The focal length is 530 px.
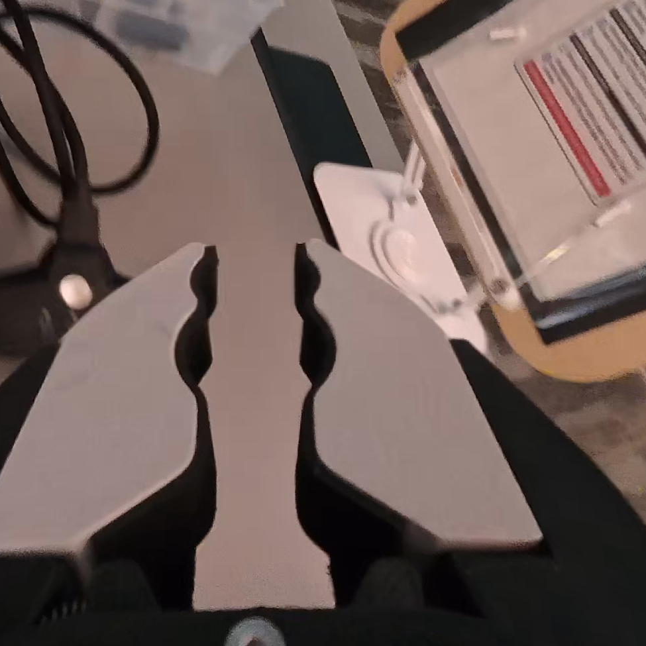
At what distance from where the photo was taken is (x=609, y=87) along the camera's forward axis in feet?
1.235

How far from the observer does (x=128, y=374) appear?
0.086 m

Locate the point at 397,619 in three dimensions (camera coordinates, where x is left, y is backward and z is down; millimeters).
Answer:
(-6, -56, 28)

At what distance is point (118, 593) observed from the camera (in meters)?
0.058

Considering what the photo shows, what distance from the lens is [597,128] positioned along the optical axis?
0.378m

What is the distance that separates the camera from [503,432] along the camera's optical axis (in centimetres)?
8.3

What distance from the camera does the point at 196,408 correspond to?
8.1cm

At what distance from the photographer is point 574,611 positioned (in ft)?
0.207

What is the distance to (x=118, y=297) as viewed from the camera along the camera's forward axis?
10.2 centimetres

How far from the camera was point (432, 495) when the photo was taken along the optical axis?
7.3cm
